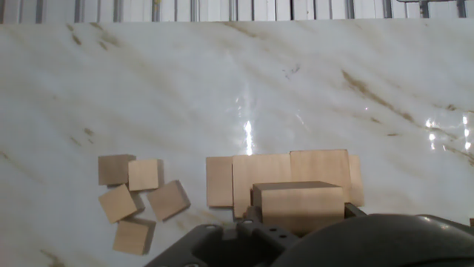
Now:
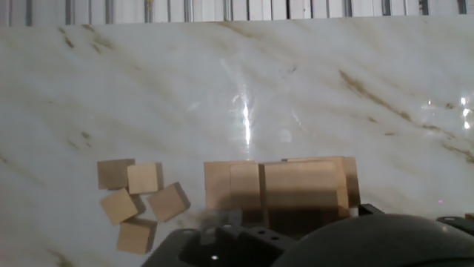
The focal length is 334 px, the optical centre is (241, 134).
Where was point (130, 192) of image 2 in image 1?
[130, 189]
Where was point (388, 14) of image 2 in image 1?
[389, 17]
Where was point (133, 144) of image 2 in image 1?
[136, 141]
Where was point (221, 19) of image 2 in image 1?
[227, 19]
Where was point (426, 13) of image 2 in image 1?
[427, 16]
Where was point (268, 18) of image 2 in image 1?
[272, 19]
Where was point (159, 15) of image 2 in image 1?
[166, 14]
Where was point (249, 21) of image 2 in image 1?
[254, 21]
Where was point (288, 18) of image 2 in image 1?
[292, 19]
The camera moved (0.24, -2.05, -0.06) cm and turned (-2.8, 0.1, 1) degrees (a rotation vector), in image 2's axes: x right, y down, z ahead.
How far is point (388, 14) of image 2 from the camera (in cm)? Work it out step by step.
Match in image 1: (389, 17)
Lens distortion: small
Without the rotation = (389, 17) rotated by (2.8, -0.1, -1) degrees = (389, -4)
Shift in y = -4 - 14 = -18 px
Pixels from centre = -4 - 134 = -138 px
Depth = (focal length * move down - pixels from centre * move ahead) / shift = (334 * (-2.05) - (-138) * (-0.06)) / (-18) = (-684.7 - 8.28) / (-18) = -692.98 / (-18) = 38.5 cm
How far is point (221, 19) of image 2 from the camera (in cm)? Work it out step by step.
Match in image 1: (227, 19)
Lens distortion: small
Without the rotation = (227, 19) rotated by (2.8, -0.1, -1) degrees = (224, 1)
Shift in y = 1 - 19 = -18 px
Pixels from centre = 1 - 134 = -133 px
Depth = (focal length * move down - pixels from centre * move ahead) / shift = (334 * (-2.05) - (-133) * (-0.06)) / (-18) = (-684.7 - 7.98) / (-18) = -692.68 / (-18) = 38.5 cm
